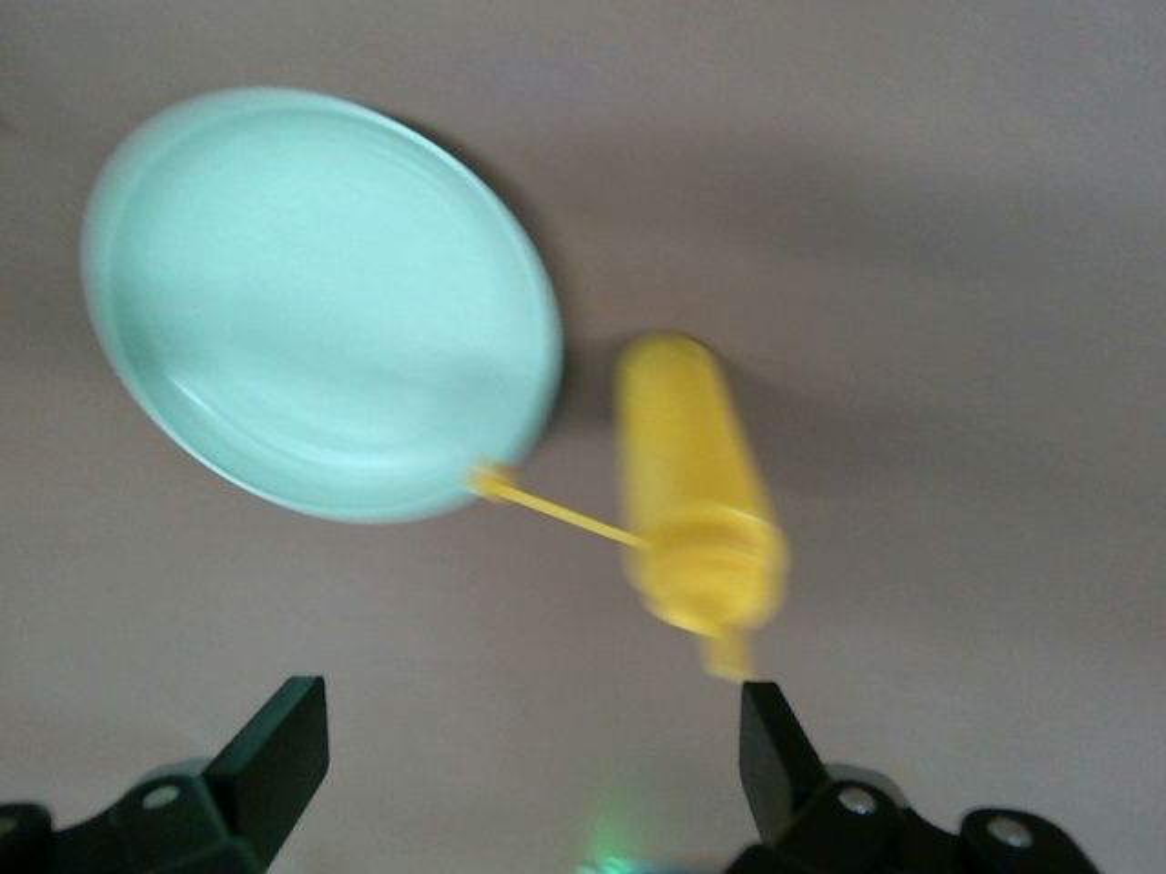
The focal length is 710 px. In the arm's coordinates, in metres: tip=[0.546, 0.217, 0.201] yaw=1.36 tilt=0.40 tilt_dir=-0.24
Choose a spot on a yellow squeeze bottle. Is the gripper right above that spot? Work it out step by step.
Yellow squeeze bottle: at (693, 474)
Where the gripper would land: (563, 354)
Gap right in the image ≈ 0.047 m
Gap up in the image ≈ 0.004 m
Image right, in the arm's axes = (cos(yaw), sin(yaw)) = (cos(1.36), sin(1.36)) = (0.209, 0.978)
Image up, in the arm's axes = (-sin(yaw), cos(yaw)) = (-0.978, 0.209)
Move = gap right × image right + gap up × image up = 0.047 × (0.209, 0.978) + 0.004 × (-0.978, 0.209) = (0.006, 0.047) m
Goal = tip + move = (0.546, 0.217) + (0.006, 0.047) = (0.552, 0.264) m
Distance to move = √(0.006² + 0.047²) = 0.047 m
Lined up (within 0.02 m)? 0.047 ≥ 0.02, so no
